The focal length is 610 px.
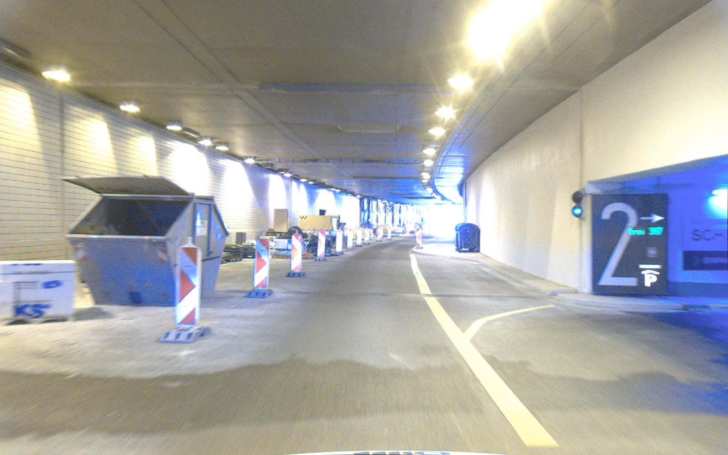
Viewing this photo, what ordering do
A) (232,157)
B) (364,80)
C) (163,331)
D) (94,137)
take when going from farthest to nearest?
1. (232,157)
2. (94,137)
3. (364,80)
4. (163,331)

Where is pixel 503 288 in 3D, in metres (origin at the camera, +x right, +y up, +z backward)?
(3.32, -1.54, -15.25)

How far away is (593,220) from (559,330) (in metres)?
4.69

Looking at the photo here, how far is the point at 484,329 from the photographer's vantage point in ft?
30.3

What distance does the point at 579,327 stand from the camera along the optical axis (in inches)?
376

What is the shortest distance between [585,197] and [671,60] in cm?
423

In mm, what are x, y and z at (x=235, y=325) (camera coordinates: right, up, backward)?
(-2023, -1453, -9187)

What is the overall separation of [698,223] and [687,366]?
7.13 metres

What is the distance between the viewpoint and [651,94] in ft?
33.6

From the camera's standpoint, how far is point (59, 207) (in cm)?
1371

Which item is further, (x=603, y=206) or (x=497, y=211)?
(x=497, y=211)

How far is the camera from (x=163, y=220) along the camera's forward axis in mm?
13919

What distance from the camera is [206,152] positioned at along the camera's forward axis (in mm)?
24472

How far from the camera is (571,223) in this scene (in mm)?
14485

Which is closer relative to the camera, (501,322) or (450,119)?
(501,322)

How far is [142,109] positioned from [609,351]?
13.7 meters

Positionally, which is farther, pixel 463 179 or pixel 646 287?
pixel 463 179

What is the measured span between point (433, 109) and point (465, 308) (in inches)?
250

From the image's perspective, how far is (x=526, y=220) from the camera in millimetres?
19411

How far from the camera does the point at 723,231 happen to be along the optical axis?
13063mm

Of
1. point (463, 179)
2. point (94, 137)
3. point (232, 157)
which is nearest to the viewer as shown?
point (94, 137)

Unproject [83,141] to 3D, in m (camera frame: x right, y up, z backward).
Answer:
(-6.95, 1.91, -14.88)

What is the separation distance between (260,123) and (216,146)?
18.6ft
